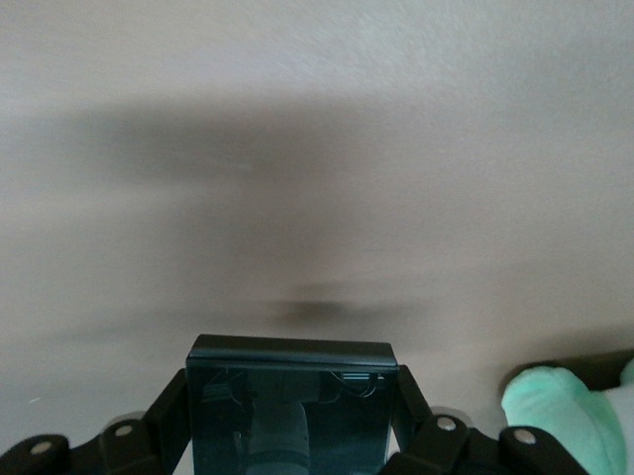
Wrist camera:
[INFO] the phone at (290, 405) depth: 13.0 centimeters
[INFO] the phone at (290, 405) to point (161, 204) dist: 9.6 centimeters
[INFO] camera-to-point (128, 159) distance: 15.4 centimeters
